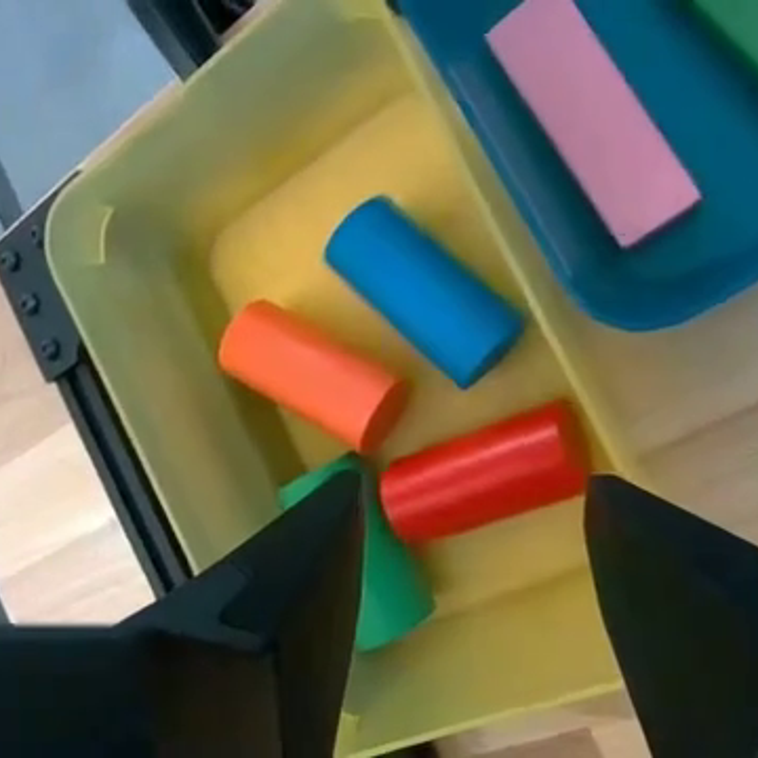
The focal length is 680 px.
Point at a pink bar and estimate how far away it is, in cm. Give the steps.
Position in the image: (590, 116)
Endpoints: (552, 142), (632, 89)
Apparent size = √((632 - 552)² + (142 - 89)²) = 96 px
Physical size ≈ 2.5 cm
Distance = focal length · physical size / apparent size = 680 · 2.5 / 96 = 17.7 cm
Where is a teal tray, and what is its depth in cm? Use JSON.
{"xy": [727, 232], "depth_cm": 19.3}
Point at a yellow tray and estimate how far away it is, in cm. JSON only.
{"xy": [127, 274], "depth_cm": 22.8}
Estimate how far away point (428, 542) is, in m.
0.242
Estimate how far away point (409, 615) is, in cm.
22.3
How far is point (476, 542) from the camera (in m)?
0.235
